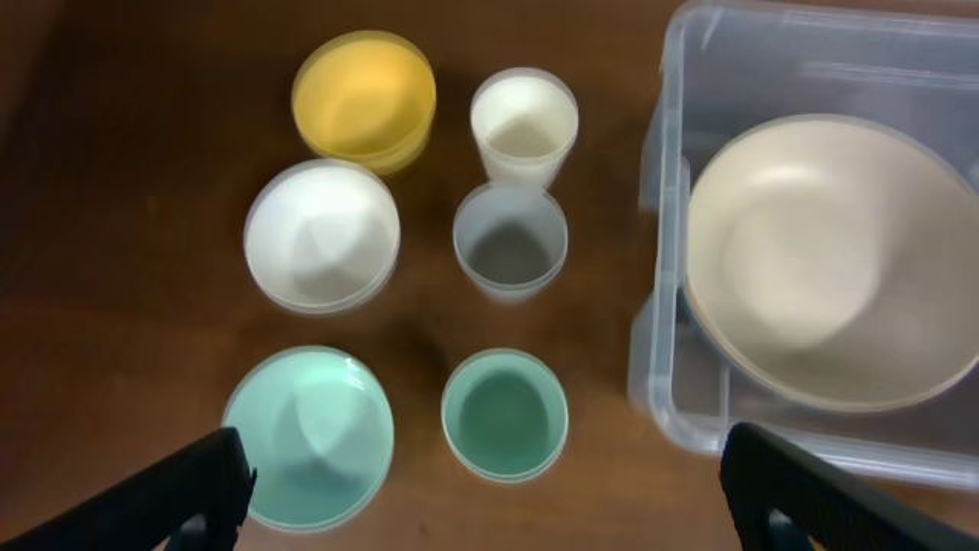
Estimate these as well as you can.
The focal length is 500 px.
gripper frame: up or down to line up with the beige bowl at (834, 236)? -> down
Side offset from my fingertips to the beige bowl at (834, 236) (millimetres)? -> 271 to the right
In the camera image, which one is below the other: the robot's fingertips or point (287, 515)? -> point (287, 515)
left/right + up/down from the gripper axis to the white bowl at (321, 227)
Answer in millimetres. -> 145 to the left, 77 down
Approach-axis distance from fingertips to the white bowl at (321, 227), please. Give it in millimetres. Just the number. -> 329
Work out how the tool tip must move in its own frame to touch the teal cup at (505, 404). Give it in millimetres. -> 10 to the right, 171 down, 214 forward
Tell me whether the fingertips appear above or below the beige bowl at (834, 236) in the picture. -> below
